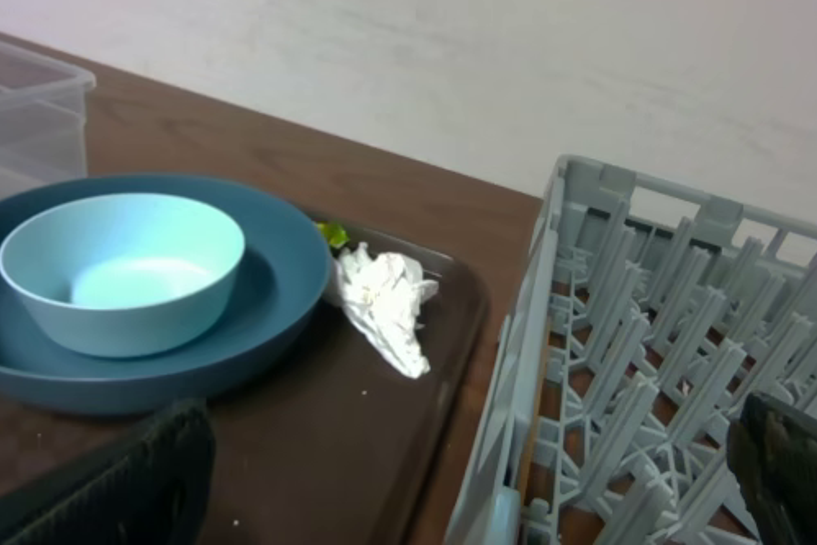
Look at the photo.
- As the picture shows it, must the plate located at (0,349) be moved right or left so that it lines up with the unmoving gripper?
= right
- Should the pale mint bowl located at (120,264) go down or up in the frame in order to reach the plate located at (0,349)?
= down
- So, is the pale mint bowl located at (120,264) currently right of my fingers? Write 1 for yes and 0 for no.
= 0
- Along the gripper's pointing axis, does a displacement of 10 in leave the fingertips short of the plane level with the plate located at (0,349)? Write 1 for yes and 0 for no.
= 0
